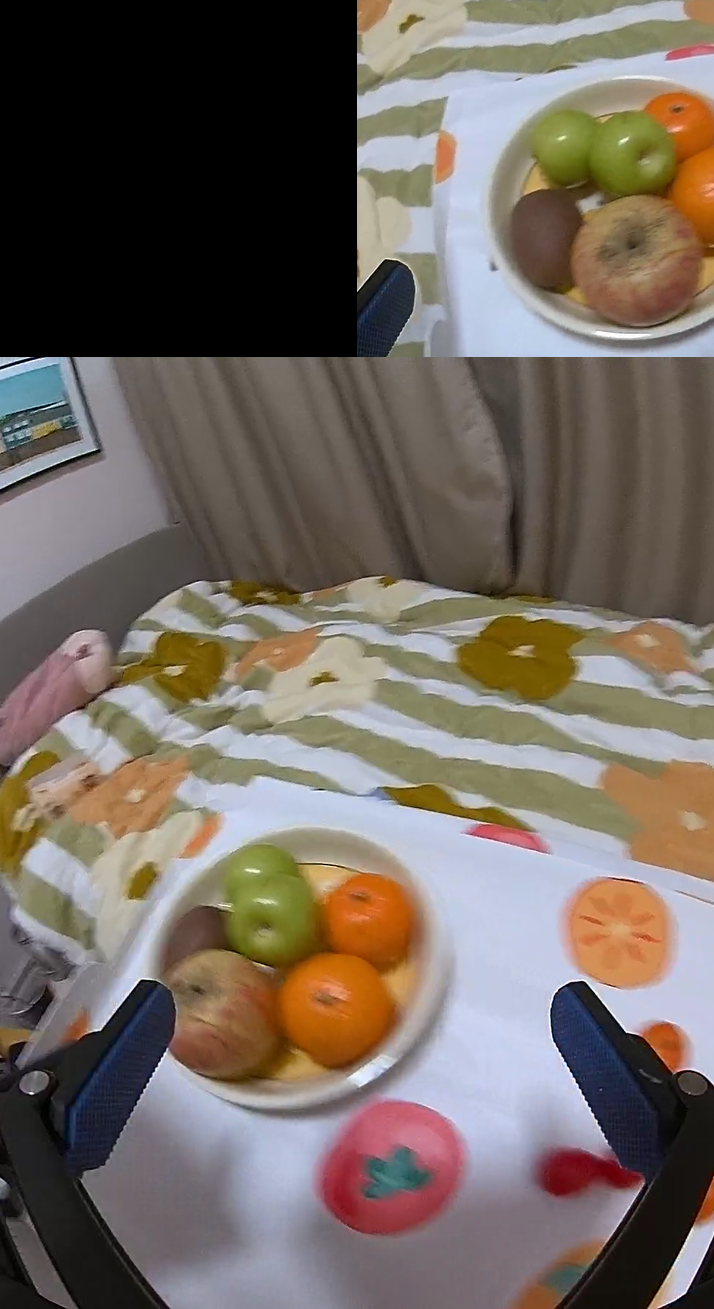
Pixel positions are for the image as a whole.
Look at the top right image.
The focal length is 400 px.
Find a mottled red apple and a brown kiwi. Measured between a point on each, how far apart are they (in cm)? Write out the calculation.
Mottled red apple: pixel (635, 260), depth ≈ 18.6 cm
Brown kiwi: pixel (545, 237), depth ≈ 23.2 cm
Offset across the image ≈ 4.8 cm
Depth offset = 23.2 − 18.6 = 4.6 cm
Distance = √(offset across the image² + depth offset²) = √(4.8² + 4.6²) = 6.6 cm
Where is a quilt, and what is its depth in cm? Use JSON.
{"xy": [471, 27], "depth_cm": 71.7}
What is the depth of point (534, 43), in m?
0.701
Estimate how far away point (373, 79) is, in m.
0.706
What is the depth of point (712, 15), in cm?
65.7
